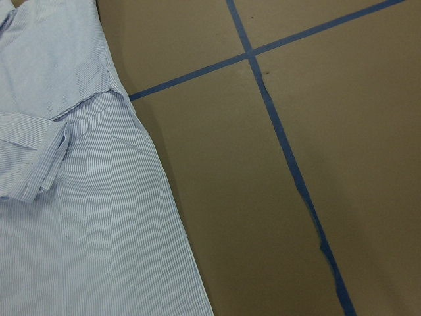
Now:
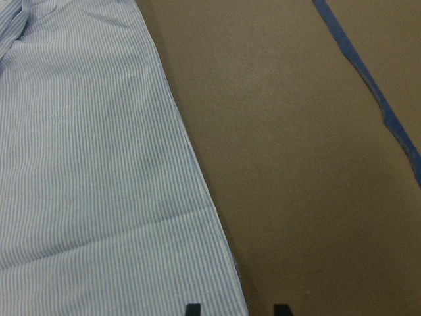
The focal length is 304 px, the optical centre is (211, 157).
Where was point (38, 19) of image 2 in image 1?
[76, 139]
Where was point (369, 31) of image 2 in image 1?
[316, 169]
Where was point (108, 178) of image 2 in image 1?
[141, 281]
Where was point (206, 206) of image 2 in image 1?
[205, 306]
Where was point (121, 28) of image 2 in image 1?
[139, 153]
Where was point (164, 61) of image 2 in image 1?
[172, 185]
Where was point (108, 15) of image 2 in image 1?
[129, 140]
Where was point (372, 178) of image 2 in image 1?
[310, 290]
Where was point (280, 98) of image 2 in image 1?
[253, 223]
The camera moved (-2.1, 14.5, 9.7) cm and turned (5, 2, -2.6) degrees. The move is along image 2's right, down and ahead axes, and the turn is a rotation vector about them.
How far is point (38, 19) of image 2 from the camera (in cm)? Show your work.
Match in image 1: (76, 139)
Lens distortion: small
With the camera's turn undone = (76, 139) rotated by (-5, -2, 2.6) degrees = (64, 159)
Parallax in y = 159 - 19 = 140 px
Pixels from centre = 159 - 157 = 2 px
Depth = (focal length * move down - pixels from centre * move ahead) / parallax = (304 * 14.5 - 2 * 9.7) / 140 = (4408 - 19.4) / 140 = 4388.6 / 140 = 31.3 cm
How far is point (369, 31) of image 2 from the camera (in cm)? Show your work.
Match in image 1: (316, 169)
Lens distortion: small
With the camera's turn undone = (316, 169) rotated by (-5, -2, 2.6) degrees = (304, 200)
Parallax in y = 200 - 31 = 169 px
Pixels from centre = 200 - 157 = 43 px
Depth = (focal length * move down - pixels from centre * move ahead) / parallax = (304 * 14.5 - 43 * 9.7) / 169 = (4408 - 417.1) / 169 = 3990.9 / 169 = 23.6 cm
